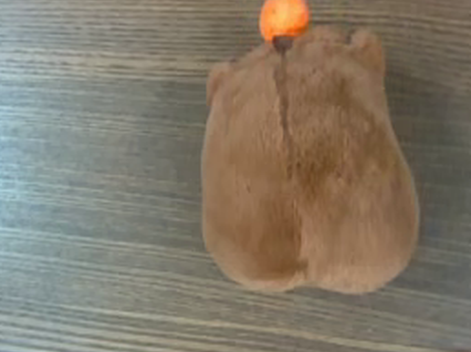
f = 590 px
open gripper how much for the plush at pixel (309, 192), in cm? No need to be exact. about 7 cm
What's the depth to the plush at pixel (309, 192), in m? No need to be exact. about 0.20 m
